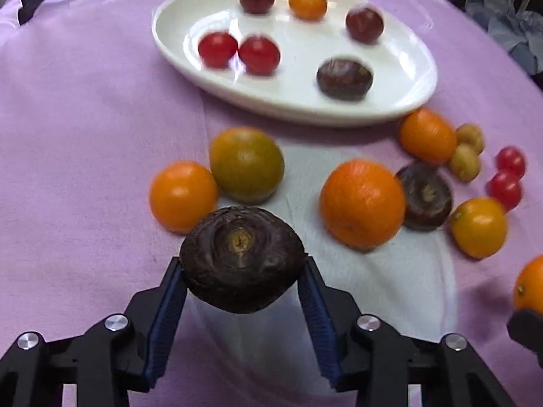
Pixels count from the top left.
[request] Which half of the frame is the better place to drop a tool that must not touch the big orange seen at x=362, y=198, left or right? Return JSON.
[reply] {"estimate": "left"}
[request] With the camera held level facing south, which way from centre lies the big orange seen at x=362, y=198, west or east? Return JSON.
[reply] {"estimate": "west"}
